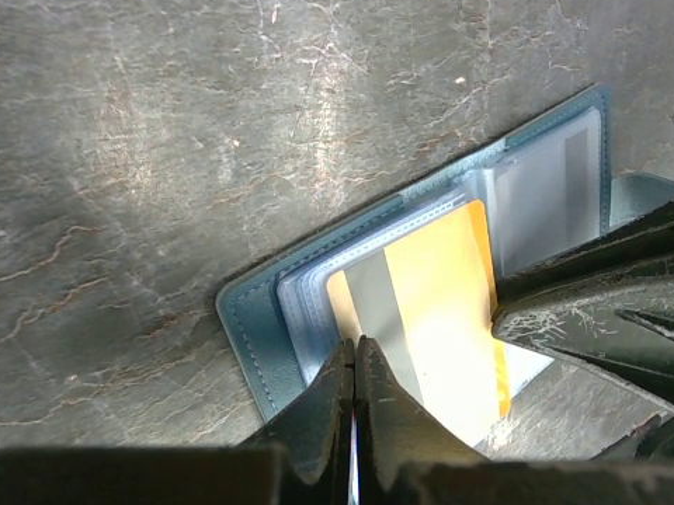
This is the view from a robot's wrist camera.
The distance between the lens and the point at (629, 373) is 17 cm.
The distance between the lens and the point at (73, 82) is 10 cm.
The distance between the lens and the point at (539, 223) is 19 cm.
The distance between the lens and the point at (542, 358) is 22 cm.
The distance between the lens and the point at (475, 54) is 16 cm.
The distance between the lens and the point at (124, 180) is 11 cm.
